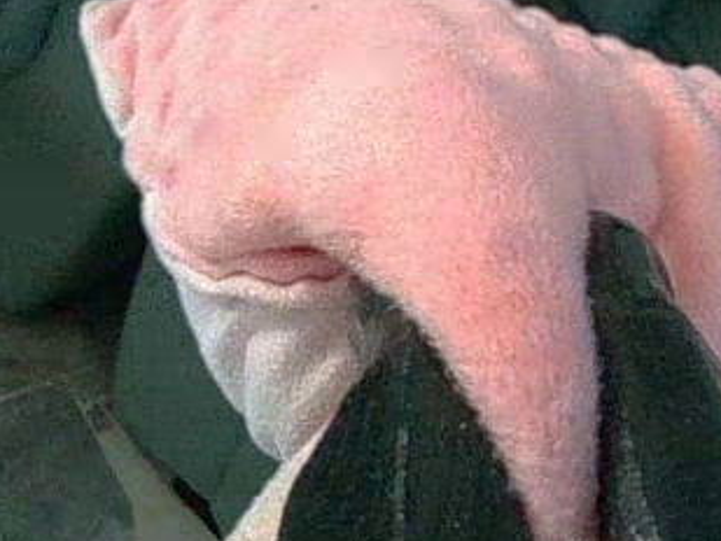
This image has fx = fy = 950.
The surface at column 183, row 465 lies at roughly 0.948 m from the camera.
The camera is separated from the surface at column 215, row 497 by 0.927 m.
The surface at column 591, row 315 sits 0.069 m from the camera.
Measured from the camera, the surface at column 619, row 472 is 0.061 m away.
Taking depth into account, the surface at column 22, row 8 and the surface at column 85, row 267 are 0.249 m apart.
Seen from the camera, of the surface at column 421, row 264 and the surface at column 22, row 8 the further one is the surface at column 22, row 8.
